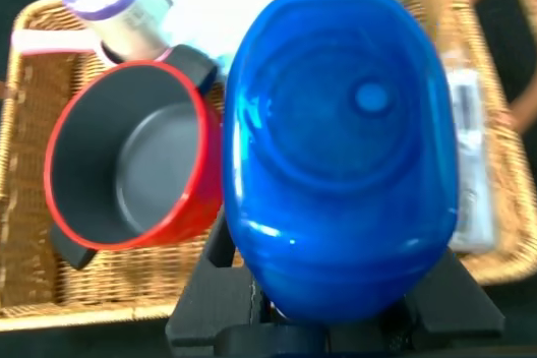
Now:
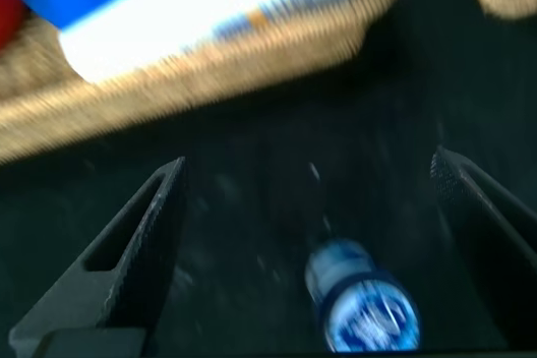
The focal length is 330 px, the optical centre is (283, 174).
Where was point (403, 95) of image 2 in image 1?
[534, 318]
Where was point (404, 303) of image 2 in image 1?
out of view
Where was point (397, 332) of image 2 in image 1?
out of view
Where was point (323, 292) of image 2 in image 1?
out of view
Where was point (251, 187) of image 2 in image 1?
out of view
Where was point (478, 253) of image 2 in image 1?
on the gripper
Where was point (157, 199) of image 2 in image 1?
on the gripper
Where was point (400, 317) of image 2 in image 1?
out of view
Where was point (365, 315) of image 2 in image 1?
out of view
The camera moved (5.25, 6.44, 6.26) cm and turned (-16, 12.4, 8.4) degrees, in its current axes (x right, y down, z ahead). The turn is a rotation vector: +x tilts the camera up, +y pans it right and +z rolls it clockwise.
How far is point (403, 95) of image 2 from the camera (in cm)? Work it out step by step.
Same point in image 1: (534, 318)
Lens distortion: small
Corrected for the turn = (534, 318) rotated by (16, -12.4, -8.4) degrees = (434, 181)
Parallax in y = 181 − 95 = 86 px
Pixels from centre = 181 − 174 = 7 px
Depth = (focal length × move down − pixels from centre × move ahead) / parallax = (330 × 6.44 − 7 × 6.26) / 86 = (2125.2 − 43.82) / 86 = 2081.38 / 86 = 24.2 cm
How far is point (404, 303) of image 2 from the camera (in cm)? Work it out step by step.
Same point in image 1: out of view, so can't triangulate
Depth ≈ 15.1 cm
